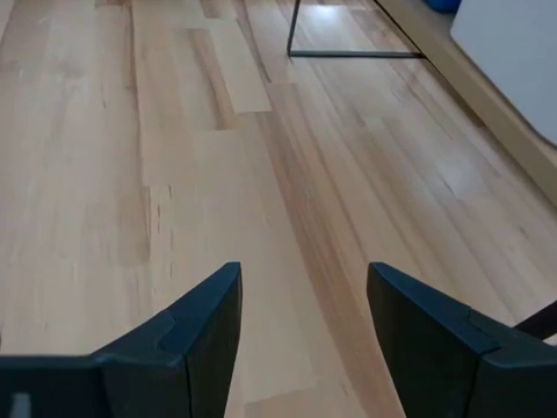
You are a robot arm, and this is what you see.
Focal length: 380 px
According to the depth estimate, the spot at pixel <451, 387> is 66 mm from the camera.
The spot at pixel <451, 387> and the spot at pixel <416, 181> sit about 319 mm from each other.
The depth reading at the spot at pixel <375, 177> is 359 mm.
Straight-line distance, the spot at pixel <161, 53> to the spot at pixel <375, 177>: 282 mm.
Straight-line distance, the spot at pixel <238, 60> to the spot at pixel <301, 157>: 172 mm.
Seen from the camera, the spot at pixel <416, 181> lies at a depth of 363 mm.
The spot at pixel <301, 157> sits 360 mm from the camera.
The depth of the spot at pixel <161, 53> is 438 mm.
